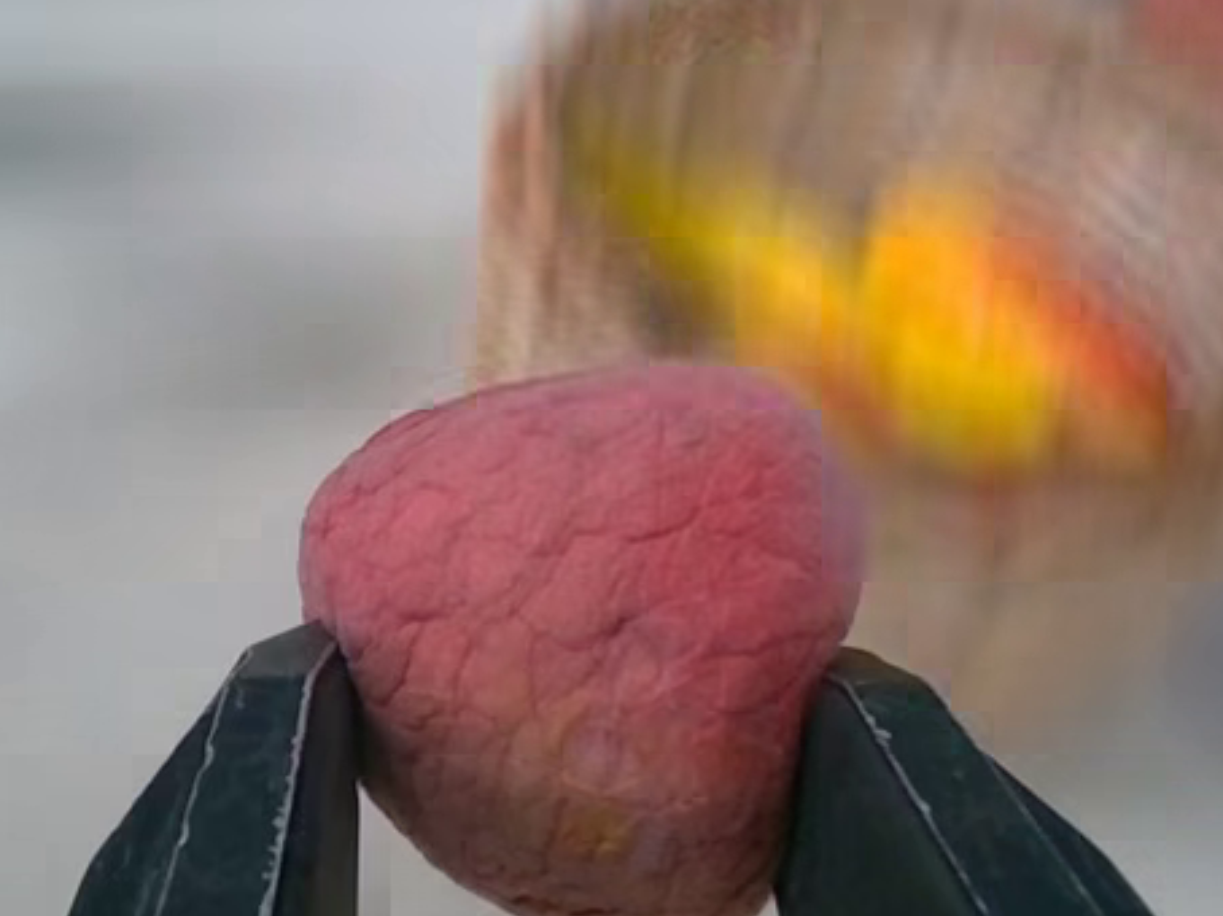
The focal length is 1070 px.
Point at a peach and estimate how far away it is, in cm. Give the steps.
Location: (583, 650)
Edges: (348, 658), (831, 658)
Size in the image = 831 − 348 = 483 px
Real size ≈ 3.8 cm
Distance = focal length × real size / size in the image = 1070 × 3.8 / 483 = 8.4 cm
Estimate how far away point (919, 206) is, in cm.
31.9
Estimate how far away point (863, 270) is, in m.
0.301
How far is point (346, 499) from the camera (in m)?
0.091
